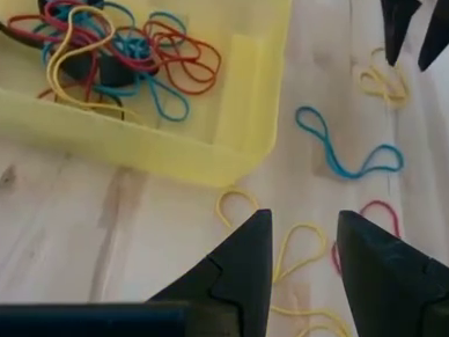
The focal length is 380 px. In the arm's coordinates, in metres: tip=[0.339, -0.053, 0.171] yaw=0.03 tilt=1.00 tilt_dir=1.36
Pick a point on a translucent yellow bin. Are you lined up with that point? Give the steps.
Translucent yellow bin: pixel (206, 149)
Where the gripper would land, going straight down: (198, 328)
Error right in the picture ~ -0.019 m (measured in the arm's xy plane; from this camera angle, the point appears right of the landing spot)
Error up in the picture ~ 0.087 m
Picture right, in the arm's axes = (cos(yaw), sin(yaw)) = (cos(0.03), sin(0.03)) = (1.000, 0.030)
Picture up, in the arm's axes = (-sin(yaw), cos(yaw)) = (-0.030, 1.000)
Move = error right * picture right + error up * picture up = -0.019 * (1.000, 0.030) + 0.087 * (-0.030, 1.000) = (-0.022, 0.086) m
Goal = tip + move = (0.339, -0.053) + (-0.022, 0.086) = (0.317, 0.033) m
Length of the move = sqrt((-0.022)**2 + 0.086**2) = 0.089 m
Lined up (within 0.02 m)? 0.089 >= 0.02, so no
